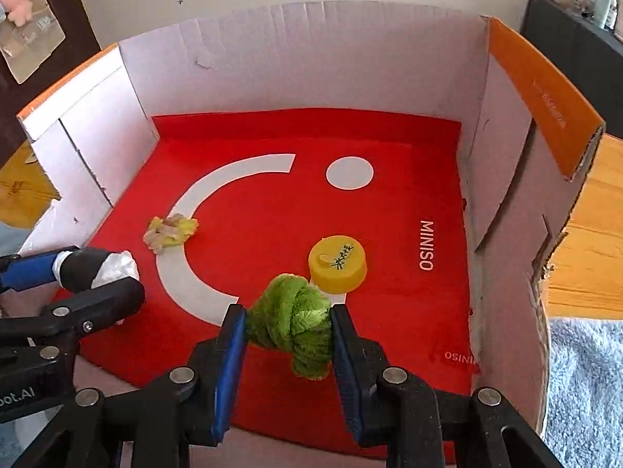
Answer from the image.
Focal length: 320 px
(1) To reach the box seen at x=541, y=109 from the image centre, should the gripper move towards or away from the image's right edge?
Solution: Towards
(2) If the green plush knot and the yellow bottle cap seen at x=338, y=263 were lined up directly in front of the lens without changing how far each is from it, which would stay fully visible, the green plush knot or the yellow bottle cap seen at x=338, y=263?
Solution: The green plush knot
